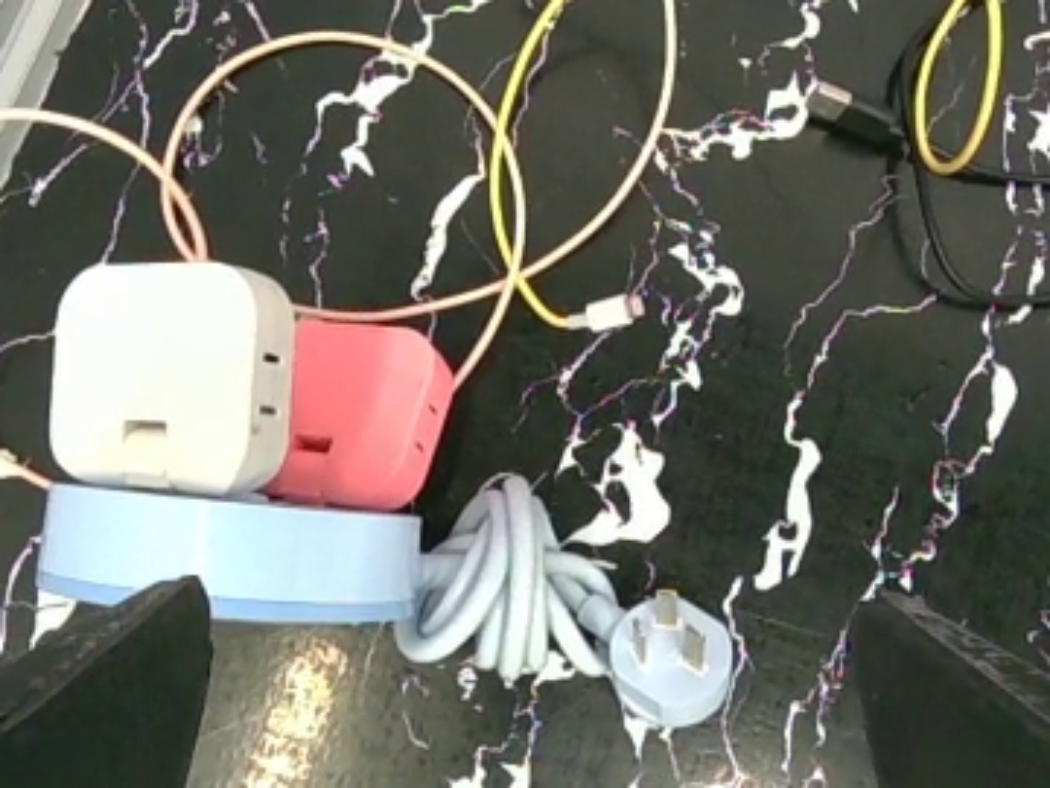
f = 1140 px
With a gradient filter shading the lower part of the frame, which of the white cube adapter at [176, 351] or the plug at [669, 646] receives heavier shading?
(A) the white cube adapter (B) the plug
(B) the plug
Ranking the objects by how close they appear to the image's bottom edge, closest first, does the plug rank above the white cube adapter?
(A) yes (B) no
(A) yes
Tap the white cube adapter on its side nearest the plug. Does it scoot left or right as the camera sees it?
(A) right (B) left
(B) left
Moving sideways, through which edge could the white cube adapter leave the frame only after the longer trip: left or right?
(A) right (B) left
(A) right
